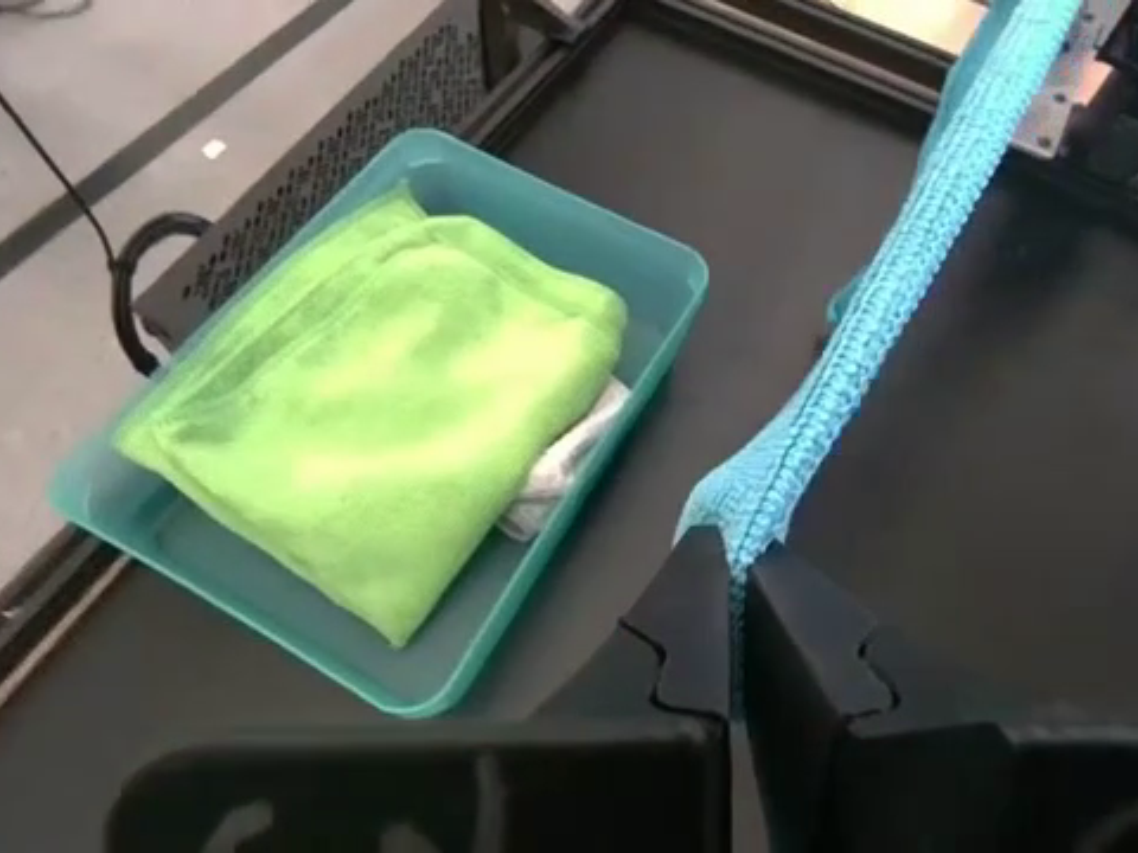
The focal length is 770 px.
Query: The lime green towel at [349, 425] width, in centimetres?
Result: 15.6 cm
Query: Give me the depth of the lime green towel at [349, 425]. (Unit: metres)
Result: 0.342 m
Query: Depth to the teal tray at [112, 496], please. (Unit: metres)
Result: 0.322 m
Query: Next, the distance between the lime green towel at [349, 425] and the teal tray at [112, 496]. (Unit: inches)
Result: 3.9 in
